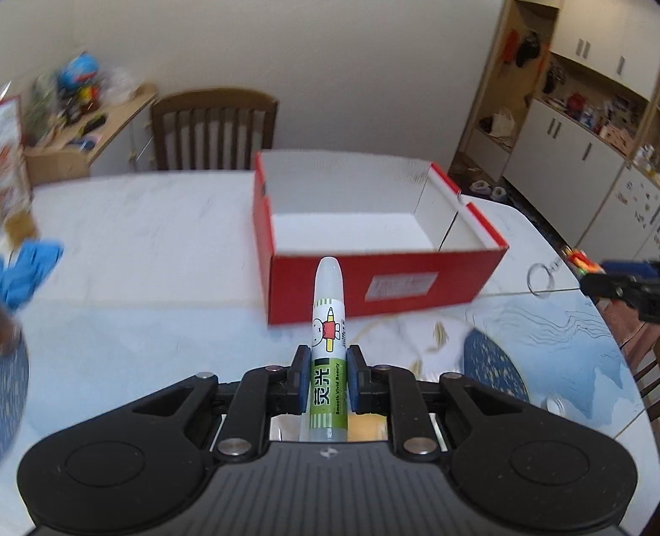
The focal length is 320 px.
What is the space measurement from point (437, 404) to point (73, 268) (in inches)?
18.43

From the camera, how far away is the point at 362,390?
0.097m

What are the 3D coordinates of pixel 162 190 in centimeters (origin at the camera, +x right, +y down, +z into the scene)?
(-29.6, -13.8, 49.3)

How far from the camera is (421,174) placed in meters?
0.496

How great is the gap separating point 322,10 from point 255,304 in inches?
41.62

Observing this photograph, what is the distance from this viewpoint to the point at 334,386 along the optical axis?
4.79 inches

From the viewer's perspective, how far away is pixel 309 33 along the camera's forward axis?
0.893 metres

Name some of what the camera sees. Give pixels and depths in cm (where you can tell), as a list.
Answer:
- highlighter (328, 355): 13.2 cm
- key ring (541, 281)
- blue cloth (23, 270)
- red box (373, 287): 33.1 cm
- label (401, 287): 34.4 cm

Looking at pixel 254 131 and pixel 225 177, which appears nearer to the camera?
pixel 225 177

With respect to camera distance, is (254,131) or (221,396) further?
(254,131)

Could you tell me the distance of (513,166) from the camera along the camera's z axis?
2.359 m

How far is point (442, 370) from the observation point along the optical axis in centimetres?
33.5

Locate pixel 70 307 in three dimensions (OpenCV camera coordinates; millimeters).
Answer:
(-326, 47, 296)

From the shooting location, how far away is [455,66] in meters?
1.056

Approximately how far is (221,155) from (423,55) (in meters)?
0.893

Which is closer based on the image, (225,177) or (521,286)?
(521,286)

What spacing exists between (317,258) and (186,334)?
0.169 metres

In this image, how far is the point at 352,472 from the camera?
51 mm
